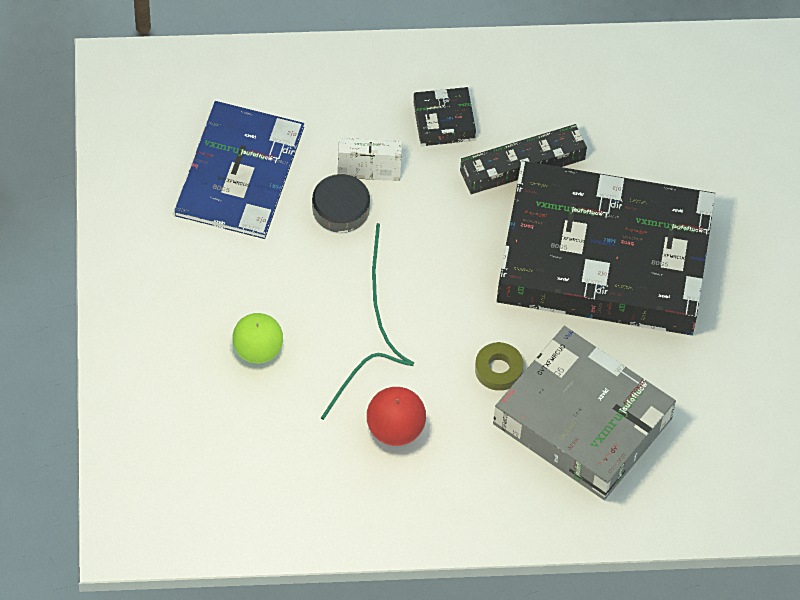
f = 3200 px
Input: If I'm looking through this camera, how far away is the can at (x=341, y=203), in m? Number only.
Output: 4.68
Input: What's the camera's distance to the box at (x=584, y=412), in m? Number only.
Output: 4.49
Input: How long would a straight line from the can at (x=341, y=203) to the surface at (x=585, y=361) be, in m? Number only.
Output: 0.44
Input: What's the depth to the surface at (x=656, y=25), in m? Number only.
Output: 4.90
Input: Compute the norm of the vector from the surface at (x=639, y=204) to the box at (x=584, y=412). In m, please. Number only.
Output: 0.36
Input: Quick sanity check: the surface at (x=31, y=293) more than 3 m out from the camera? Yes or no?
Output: Yes.
